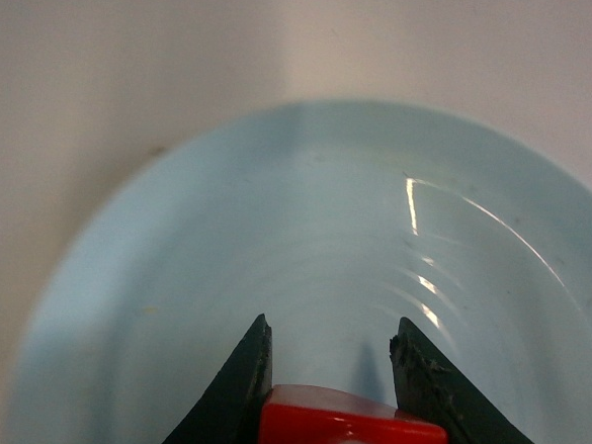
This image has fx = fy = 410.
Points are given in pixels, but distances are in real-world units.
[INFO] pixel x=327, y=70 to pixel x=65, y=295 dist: 14.0 centimetres
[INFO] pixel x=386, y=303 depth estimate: 13.7 centimetres
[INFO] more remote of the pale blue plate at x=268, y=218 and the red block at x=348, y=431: the pale blue plate
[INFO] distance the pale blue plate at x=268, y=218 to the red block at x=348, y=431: 9.4 centimetres
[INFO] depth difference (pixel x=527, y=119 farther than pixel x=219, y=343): 3.2 centimetres
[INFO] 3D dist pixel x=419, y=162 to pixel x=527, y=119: 5.6 centimetres
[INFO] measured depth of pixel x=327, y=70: 18.6 centimetres
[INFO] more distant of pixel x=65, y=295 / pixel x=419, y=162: pixel x=419, y=162
